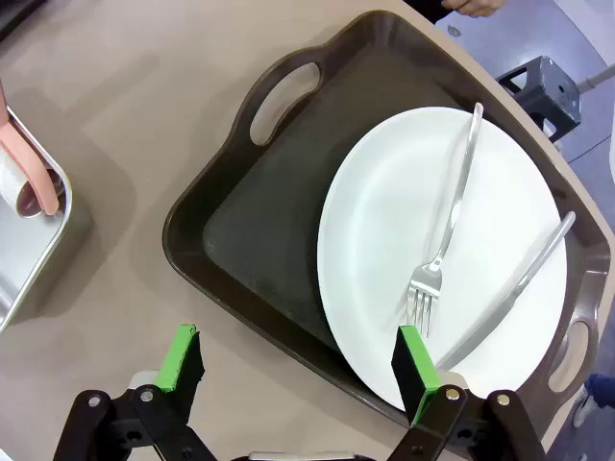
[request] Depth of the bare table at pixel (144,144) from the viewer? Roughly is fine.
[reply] 9 in
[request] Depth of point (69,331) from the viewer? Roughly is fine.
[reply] 8 in
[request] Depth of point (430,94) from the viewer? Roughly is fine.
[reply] 11 in
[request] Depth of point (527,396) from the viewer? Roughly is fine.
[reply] 11 in
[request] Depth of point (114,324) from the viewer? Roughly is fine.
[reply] 8 in
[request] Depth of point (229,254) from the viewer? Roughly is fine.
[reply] 9 in
